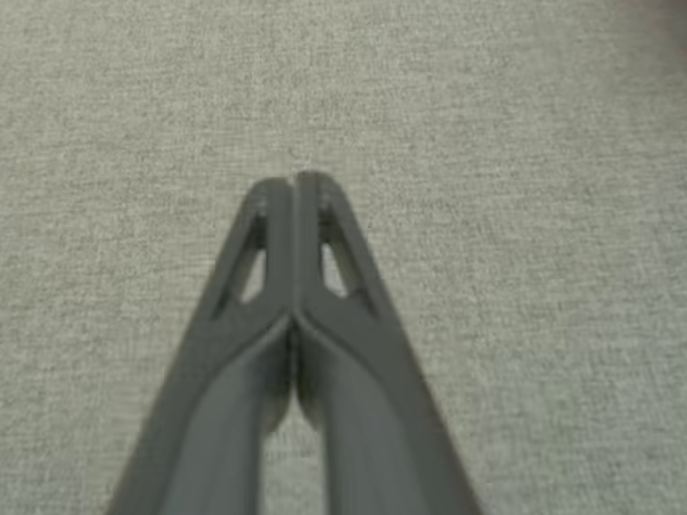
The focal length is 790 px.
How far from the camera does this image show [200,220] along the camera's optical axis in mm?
196

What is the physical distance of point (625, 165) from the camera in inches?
8.12

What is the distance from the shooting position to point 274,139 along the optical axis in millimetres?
211

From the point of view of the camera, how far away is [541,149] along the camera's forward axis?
0.21 meters

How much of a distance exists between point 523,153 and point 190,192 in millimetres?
87

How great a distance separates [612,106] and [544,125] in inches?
0.82

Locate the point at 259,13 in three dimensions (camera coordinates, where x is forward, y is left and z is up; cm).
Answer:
(24.4, 2.6, 7.7)

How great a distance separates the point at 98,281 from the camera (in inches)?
7.34

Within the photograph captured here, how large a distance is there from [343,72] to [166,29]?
0.06m

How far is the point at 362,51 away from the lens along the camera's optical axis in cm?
23.2

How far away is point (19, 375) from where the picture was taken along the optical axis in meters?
0.17

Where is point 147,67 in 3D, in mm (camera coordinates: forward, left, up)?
(229, 59, 56)

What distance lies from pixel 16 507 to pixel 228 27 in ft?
0.49

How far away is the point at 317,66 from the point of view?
0.748ft

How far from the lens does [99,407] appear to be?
0.17 m

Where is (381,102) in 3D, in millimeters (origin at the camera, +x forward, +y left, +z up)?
(219, -11, 43)
